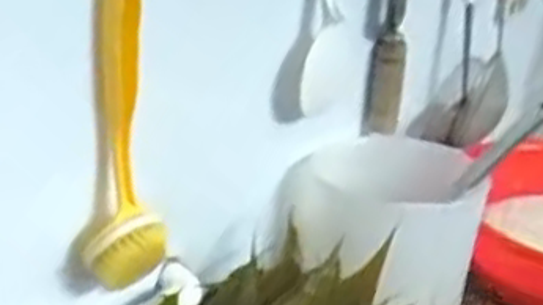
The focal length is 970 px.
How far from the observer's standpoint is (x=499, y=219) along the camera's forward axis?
3.713 feet

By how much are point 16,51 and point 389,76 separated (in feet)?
1.293

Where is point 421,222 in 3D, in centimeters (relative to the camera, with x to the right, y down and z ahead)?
(14.1, 6.6, 93.2)

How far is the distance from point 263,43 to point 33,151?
262mm

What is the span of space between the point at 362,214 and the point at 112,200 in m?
0.297

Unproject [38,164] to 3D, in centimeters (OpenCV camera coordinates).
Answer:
(-19.3, 1.0, 79.7)

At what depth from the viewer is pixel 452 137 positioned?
116.7cm

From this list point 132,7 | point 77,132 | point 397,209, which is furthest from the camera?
point 397,209

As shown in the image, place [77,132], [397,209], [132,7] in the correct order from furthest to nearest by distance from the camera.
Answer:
1. [397,209]
2. [77,132]
3. [132,7]

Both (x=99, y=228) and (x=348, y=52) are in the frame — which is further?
(x=348, y=52)

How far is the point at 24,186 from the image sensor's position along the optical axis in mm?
812

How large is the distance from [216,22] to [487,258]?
0.359 metres

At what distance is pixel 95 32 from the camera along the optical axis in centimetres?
69.7

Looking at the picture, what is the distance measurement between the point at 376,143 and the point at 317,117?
0.243ft

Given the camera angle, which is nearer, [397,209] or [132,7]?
[132,7]

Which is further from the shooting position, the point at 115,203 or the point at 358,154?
the point at 358,154

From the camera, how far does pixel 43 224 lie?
83.2cm

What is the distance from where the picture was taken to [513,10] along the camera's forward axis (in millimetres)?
1310

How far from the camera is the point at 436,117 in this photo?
113.4 centimetres

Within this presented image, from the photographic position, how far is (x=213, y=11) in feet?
3.113

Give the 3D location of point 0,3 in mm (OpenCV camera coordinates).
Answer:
(-203, -112, 718)

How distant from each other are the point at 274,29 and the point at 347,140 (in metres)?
0.142

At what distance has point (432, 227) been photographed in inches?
36.82
